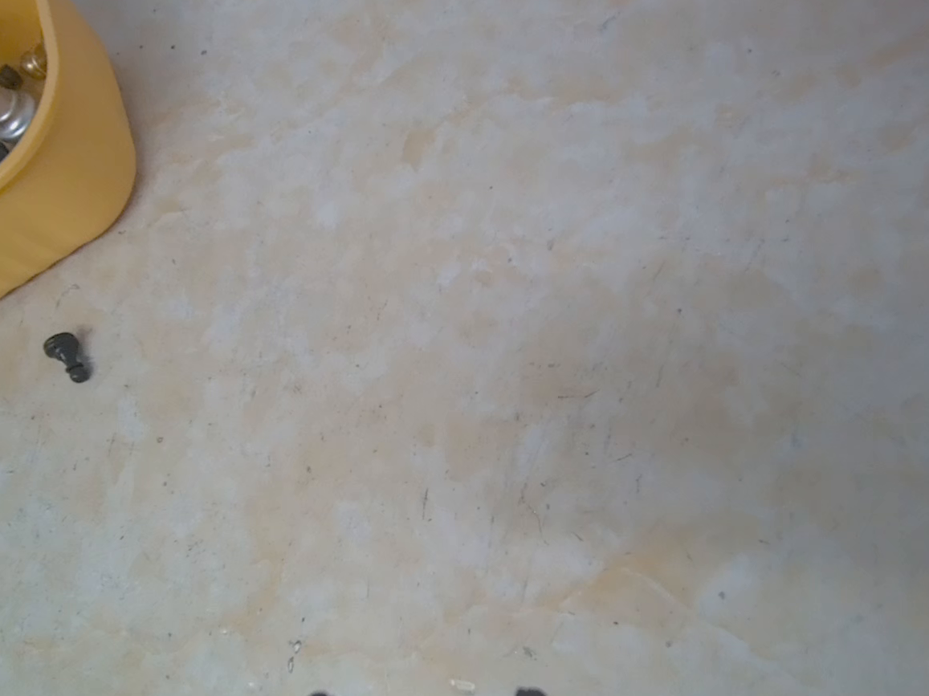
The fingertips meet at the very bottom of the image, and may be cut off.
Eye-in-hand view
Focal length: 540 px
[INFO] the black pawn near (63, 350) forward separation from the jaw tips along the approach axis: 188mm
[INFO] side offset from the gripper to the black pawn near (63, 350): 186mm to the left
